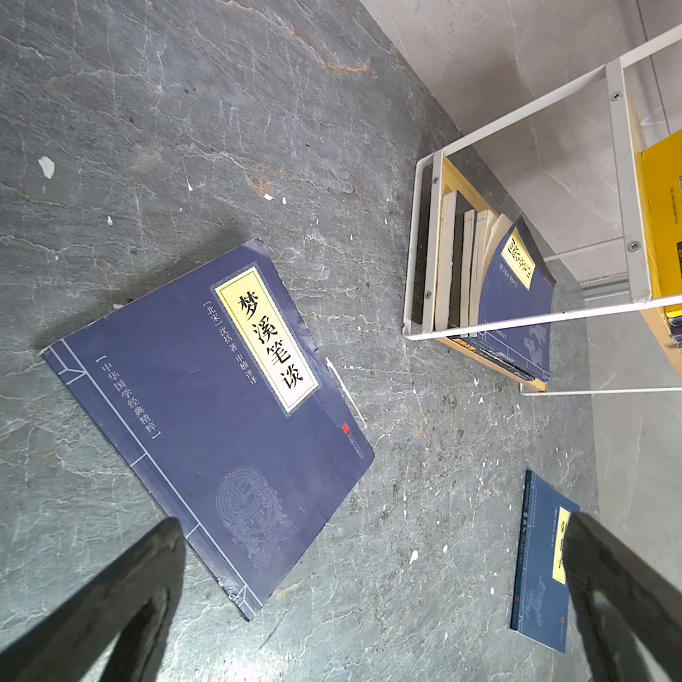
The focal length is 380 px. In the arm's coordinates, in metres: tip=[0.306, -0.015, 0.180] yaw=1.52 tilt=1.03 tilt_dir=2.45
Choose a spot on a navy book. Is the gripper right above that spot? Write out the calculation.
Navy book: pixel (196, 375)
Going straight down, the gripper lands at: (373, 544)
Gap right in the image ≈ 0.014 m (measured parallel to the ground, though from here the point appears left of the landing spot)
Gap up in the image ≈ 0.061 m
Image right, in the arm's axes = (cos(yaw), sin(yaw)) = (cos(1.52), sin(1.52)) = (0.051, 0.999)
Image up, in the arm's axes = (-sin(yaw), cos(yaw)) = (-0.999, 0.051)
Move = gap right × image right + gap up × image up = 0.014 × (0.051, 0.999) + 0.061 × (-0.999, 0.051) = (-0.060, 0.017) m
Goal = tip + move = (0.306, -0.015) + (-0.060, 0.017) = (0.246, 0.002) m
Length of the move = √((-0.060)² + 0.017²) = 0.062 m
Lined up (within 0.02 m)? 0.062 ≥ 0.02, so no
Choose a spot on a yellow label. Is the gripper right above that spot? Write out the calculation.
Yellow label: pixel (246, 296)
Going straight down, the gripper lands at: (373, 544)
Gap right in the image ≈ 0.036 m (measured parallel to the ground, though from here the point appears left of the landing spot)
Gap up in the image ≈ 0.112 m
Image right, in the arm's axes = (cos(yaw), sin(yaw)) = (cos(1.52), sin(1.52)) = (0.051, 0.999)
Image up, in the arm's axes = (-sin(yaw), cos(yaw)) = (-0.999, 0.051)
Move = gap right × image right + gap up × image up = 0.036 × (0.051, 0.999) + 0.112 × (-0.999, 0.051) = (-0.110, 0.042) m
Goal = tip + move = (0.306, -0.015) + (-0.110, 0.042) = (0.196, 0.027) m
Length of the move = √((-0.110)² + 0.042²) = 0.118 m
Lined up (within 0.02 m)? 0.118 ≥ 0.02, so no
